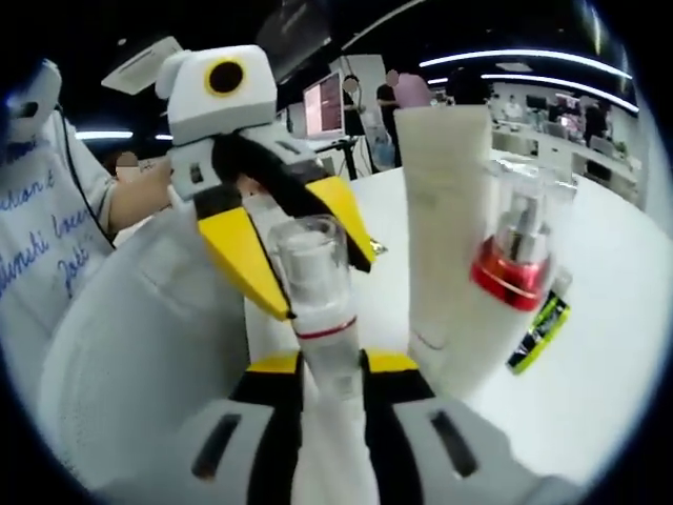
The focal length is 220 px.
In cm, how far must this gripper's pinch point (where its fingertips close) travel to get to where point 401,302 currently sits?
11.8

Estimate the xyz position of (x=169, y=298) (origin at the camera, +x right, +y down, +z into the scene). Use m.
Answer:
(-0.198, 0.056, 0.207)

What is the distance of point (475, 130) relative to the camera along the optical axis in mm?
61

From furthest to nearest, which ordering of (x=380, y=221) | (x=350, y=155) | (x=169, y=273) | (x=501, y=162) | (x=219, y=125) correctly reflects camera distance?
(x=350, y=155) > (x=380, y=221) > (x=169, y=273) > (x=219, y=125) > (x=501, y=162)

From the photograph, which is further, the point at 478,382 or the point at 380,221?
the point at 380,221

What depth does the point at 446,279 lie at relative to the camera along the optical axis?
4.16 inches

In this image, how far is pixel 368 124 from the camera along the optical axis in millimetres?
3940

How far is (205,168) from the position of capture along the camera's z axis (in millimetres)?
100

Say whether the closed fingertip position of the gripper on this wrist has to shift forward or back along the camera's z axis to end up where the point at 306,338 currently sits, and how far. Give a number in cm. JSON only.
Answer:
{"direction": "back", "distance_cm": 4.0}

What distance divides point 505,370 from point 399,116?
0.207 meters

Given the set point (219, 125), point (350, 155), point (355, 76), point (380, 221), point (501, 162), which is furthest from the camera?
point (355, 76)

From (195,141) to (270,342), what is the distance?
0.669 ft

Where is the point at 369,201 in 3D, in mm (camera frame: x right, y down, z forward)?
(78, -113, 488)

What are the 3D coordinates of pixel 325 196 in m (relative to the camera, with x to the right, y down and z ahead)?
(-0.004, -0.025, 0.097)

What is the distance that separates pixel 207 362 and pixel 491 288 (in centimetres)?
26.8

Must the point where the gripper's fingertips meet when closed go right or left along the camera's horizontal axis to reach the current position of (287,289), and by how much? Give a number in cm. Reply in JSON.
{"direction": "left", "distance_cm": 2.9}

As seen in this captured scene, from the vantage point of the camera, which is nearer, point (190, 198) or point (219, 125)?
point (190, 198)

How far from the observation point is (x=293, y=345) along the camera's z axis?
21.1 cm

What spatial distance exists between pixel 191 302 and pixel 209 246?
21.6 centimetres

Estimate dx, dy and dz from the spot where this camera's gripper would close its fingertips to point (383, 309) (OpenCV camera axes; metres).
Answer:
(0.040, 0.007, 0.098)

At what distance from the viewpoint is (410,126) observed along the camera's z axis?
92mm

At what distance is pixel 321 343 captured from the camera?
0.090 metres

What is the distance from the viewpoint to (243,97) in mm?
109

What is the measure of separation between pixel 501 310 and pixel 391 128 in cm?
318.8

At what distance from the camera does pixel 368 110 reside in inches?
153.74

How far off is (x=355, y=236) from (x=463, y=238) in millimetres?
49
